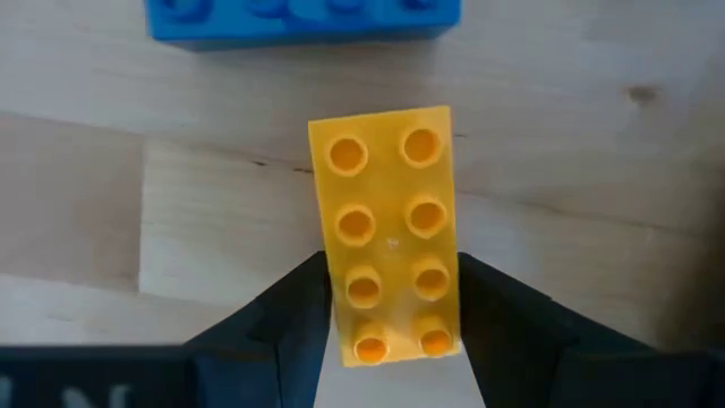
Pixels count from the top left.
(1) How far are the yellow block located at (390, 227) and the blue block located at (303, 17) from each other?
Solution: about 48 mm
